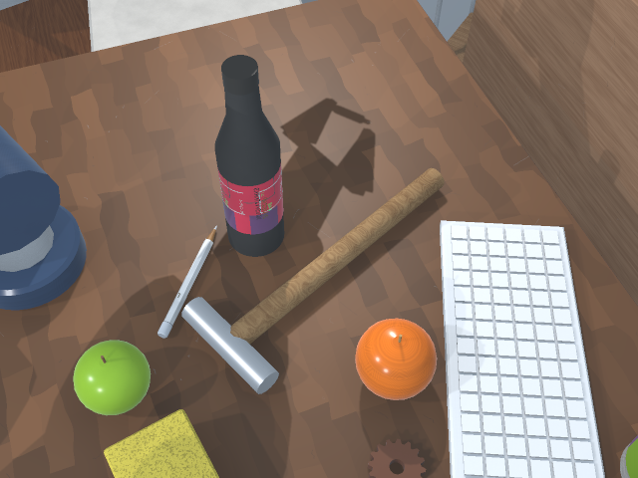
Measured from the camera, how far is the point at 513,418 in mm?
657

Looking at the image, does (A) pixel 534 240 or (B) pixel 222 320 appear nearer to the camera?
(B) pixel 222 320

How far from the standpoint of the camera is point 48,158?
2.798 feet

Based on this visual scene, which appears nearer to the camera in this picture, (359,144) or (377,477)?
(377,477)

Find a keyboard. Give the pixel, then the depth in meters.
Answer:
[514,356], 0.693 meters

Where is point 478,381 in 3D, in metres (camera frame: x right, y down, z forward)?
(0.146, 0.131, 0.681)

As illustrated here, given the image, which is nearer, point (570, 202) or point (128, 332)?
point (128, 332)

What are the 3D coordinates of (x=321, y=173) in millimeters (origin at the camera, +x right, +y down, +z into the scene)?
(3, -74, 843)

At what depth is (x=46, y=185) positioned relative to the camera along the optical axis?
2.140 ft

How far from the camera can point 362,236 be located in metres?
0.763

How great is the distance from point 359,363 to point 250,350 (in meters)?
0.103

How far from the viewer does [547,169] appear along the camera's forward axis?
109.5 centimetres

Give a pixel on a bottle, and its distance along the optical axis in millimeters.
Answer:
[248, 163], 661 millimeters

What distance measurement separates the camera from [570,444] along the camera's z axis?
2.123 ft

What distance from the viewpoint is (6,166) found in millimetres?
621

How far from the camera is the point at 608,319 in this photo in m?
0.736

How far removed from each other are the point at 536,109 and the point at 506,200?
12.24 inches

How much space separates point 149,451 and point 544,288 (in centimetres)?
40.5

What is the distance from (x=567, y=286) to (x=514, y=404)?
0.481ft
